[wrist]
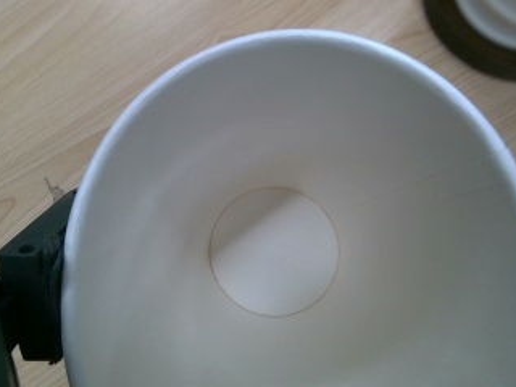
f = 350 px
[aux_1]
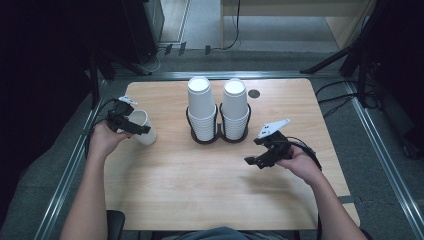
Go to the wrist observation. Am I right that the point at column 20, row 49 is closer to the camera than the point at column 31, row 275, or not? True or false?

false

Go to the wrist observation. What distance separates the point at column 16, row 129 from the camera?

18.1 centimetres

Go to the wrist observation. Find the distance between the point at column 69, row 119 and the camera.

18.5 centimetres

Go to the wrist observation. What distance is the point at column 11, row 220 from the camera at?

17.1 centimetres

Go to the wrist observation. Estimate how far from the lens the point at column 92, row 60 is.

19.4 centimetres

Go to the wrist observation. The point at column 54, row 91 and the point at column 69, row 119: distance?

2.1 centimetres

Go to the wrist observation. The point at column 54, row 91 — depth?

18.8 centimetres

